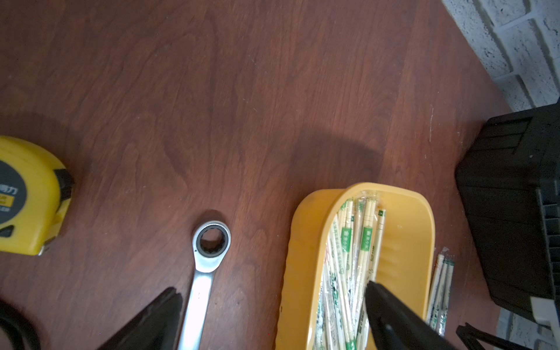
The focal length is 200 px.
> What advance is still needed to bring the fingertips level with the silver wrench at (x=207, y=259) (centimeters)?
roughly 5.2 centimeters
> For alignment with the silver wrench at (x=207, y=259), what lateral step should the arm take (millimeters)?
57 millimeters left
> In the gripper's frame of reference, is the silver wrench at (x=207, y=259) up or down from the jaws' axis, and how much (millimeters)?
40 millimeters down
